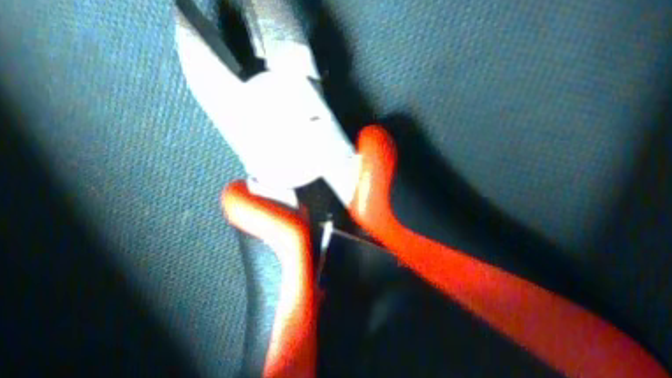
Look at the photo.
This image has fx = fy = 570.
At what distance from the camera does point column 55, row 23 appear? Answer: 7.8 centimetres.
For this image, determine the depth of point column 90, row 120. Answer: 8.2 centimetres.
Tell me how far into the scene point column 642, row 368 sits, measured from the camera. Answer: 9.2 centimetres.
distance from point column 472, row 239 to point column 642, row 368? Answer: 3.3 centimetres.
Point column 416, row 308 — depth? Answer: 9.1 centimetres.
